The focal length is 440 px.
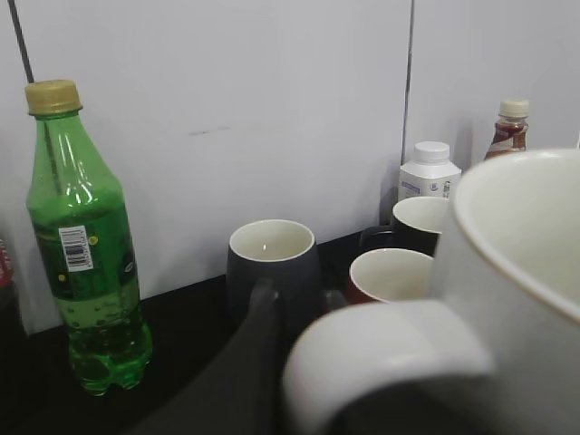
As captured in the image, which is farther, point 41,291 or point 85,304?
point 41,291

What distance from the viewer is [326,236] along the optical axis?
55.9 cm

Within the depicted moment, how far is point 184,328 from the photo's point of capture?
41.6cm

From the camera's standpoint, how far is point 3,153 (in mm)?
359

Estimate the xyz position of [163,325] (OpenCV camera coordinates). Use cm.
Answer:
(-11.9, 11.6, 42.2)

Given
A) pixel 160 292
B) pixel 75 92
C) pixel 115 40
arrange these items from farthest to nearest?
pixel 160 292, pixel 115 40, pixel 75 92

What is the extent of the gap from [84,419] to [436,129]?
1.620 ft

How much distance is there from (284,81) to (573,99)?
1.665ft

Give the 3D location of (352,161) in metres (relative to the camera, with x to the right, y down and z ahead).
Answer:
(0.076, -0.050, 0.538)

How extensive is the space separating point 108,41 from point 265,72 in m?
0.147

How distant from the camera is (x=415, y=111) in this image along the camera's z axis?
555mm

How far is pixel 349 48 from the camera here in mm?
481

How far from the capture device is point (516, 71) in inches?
24.19

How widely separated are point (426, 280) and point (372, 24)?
28.6cm

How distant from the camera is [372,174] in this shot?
1.837ft

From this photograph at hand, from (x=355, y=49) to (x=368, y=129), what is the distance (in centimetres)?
9.4

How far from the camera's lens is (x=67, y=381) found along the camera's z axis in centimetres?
36.0

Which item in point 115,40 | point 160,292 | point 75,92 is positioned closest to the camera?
point 75,92

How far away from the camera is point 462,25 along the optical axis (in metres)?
0.542

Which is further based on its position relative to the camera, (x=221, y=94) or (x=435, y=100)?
(x=435, y=100)

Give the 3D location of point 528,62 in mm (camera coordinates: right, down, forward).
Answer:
(329, -194, 620)

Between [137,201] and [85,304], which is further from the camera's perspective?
[137,201]

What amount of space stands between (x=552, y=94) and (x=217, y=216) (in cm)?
53.7
